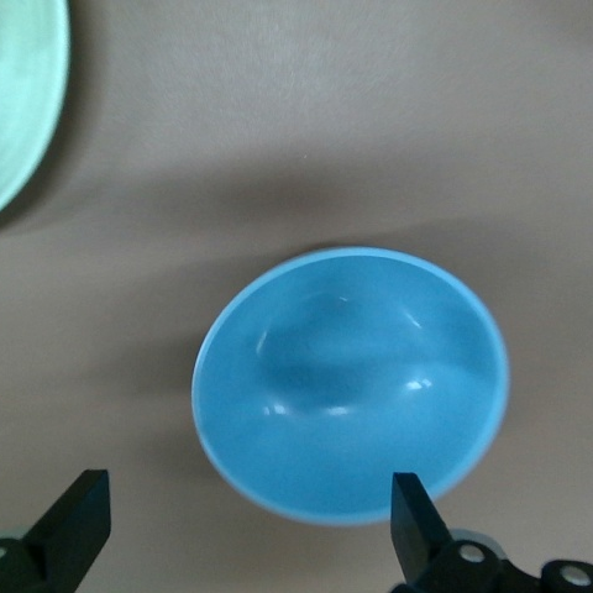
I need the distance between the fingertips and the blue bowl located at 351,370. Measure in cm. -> 9.6 centimetres
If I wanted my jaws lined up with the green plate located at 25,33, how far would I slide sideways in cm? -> 9.6 centimetres left
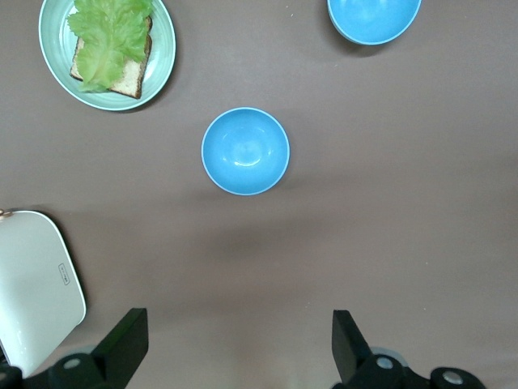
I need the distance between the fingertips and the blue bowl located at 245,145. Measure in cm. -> 37.6 centimetres
